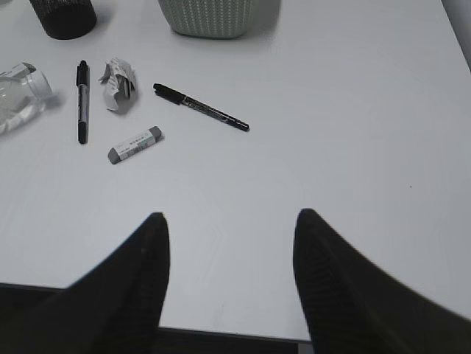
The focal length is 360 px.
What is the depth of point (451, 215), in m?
0.364
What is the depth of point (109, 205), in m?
0.374
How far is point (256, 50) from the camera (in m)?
0.511
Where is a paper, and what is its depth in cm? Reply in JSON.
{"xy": [118, 77], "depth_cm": 43.2}
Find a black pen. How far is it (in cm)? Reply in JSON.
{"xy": [174, 96], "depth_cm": 45.4}
